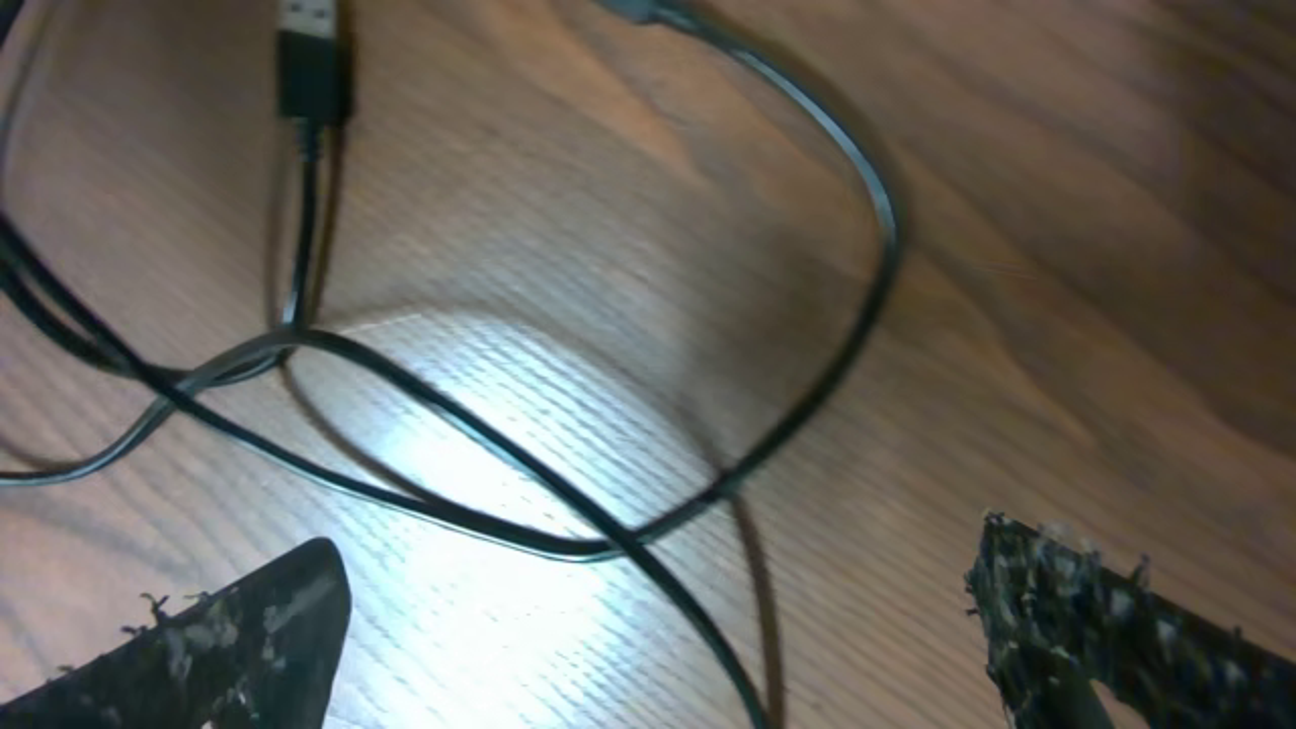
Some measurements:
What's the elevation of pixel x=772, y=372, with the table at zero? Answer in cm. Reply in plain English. Relative to the table, the height of pixel x=772, y=372 is 0.0 cm.
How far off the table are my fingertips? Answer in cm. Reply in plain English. To bring its tips level with the table, the hand must descend 7.5 cm.
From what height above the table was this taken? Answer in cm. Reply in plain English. The lens's height over the table is 16.3 cm.
